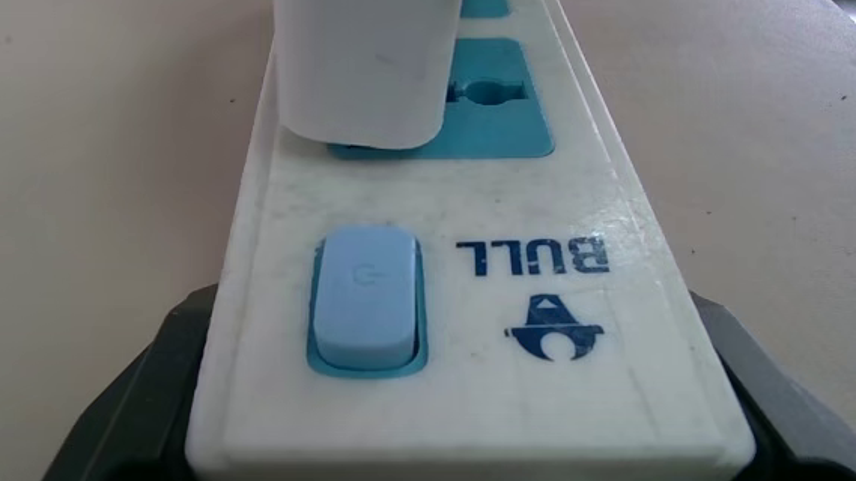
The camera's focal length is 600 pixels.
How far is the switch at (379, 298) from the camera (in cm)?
6.6
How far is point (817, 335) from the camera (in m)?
0.106
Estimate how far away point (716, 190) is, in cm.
13.4
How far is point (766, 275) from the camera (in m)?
0.116
